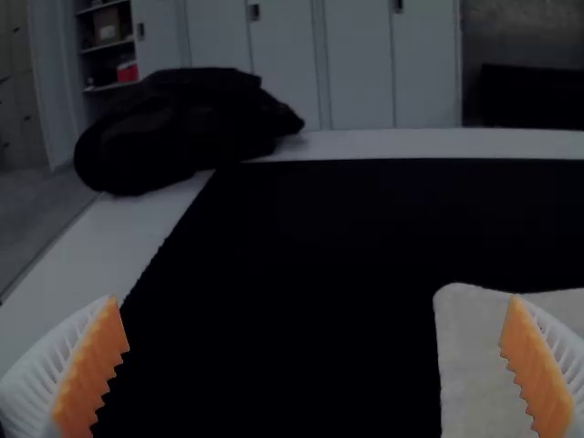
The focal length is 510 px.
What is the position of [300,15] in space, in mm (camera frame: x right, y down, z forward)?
(-127, -1508, 3297)

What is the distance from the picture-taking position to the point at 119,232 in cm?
71.0

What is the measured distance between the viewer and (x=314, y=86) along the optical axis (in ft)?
11.60

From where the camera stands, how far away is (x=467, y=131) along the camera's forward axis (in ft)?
3.53

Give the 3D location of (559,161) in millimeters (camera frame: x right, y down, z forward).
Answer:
(456, -127, 844)

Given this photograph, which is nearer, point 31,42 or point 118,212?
point 118,212

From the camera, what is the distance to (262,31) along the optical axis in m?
3.37

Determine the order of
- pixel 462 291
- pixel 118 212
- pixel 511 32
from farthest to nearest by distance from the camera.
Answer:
pixel 511 32 → pixel 118 212 → pixel 462 291

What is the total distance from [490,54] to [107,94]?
342.7 cm

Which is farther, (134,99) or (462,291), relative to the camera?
(134,99)

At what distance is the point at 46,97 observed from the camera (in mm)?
3320

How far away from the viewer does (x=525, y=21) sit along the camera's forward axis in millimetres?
3643

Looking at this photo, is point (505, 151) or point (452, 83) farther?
point (452, 83)

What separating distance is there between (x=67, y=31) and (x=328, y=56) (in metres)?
2.22

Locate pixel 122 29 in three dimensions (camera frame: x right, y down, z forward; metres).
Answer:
(-1.647, -1.668, 3.624)

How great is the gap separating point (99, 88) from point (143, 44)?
35.42 inches

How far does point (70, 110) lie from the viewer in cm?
364.8

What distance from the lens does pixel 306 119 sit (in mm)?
3650

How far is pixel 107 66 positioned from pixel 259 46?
1.57m

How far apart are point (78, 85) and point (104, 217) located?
3.60 metres

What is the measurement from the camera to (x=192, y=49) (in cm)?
347.2

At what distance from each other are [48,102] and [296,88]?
78.94 inches

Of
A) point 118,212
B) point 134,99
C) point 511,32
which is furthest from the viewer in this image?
point 511,32
